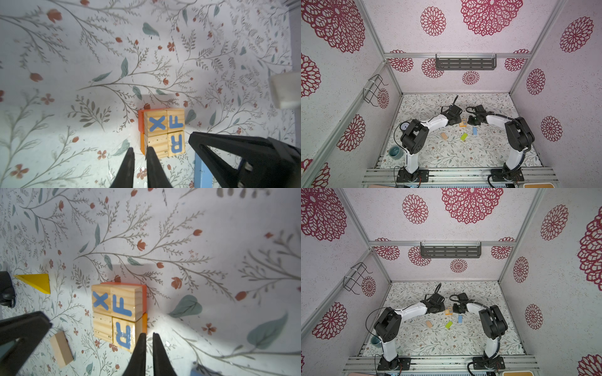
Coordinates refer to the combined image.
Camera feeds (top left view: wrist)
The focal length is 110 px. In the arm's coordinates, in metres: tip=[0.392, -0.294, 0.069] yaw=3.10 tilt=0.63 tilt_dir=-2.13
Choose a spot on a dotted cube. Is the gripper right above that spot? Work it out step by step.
Dotted cube: pixel (155, 143)
Going straight down, the gripper lands at: (125, 133)
Error right in the image ~ 0.033 m
Error up in the image ~ -0.008 m
Image right, in the arm's axes = (cos(yaw), sin(yaw)) = (cos(3.10), sin(3.10)) = (-0.999, 0.042)
Image up, in the arm's axes = (-sin(yaw), cos(yaw)) = (-0.042, -0.999)
Move = error right * image right + error up * image up = 0.033 * (-0.999, 0.042) + (-0.008) * (-0.042, -0.999) = (-0.033, 0.009) m
Goal = tip + move = (0.392, -0.294) + (-0.033, 0.009) = (0.359, -0.285) m
Distance to move = sqrt((-0.033)**2 + 0.009**2) = 0.034 m
Lined up (within 0.02 m)? 0.034 >= 0.02, so no
